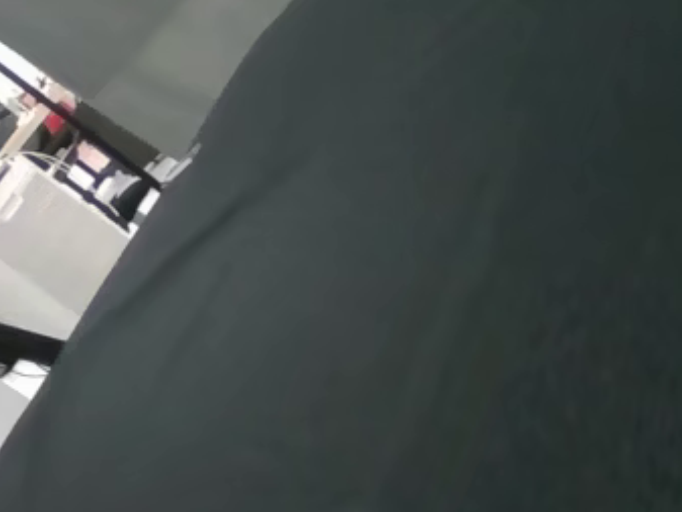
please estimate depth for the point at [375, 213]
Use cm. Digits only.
43.6
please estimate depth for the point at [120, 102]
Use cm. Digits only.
248.6
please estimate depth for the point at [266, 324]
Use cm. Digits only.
45.8
